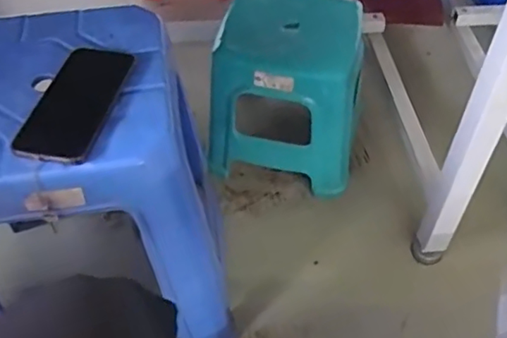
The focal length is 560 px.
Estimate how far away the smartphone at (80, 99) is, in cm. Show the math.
Opposite edges: (104, 49), (42, 161)
True size across the line of sight ≈ 13.6 cm
Size in pixels = √((104 - 42)² + (161 - 49)²) = 128 px
Distance from the camera = focal length × true size / size in pixels = 560 × 13.6 / 128 = 59.5 cm
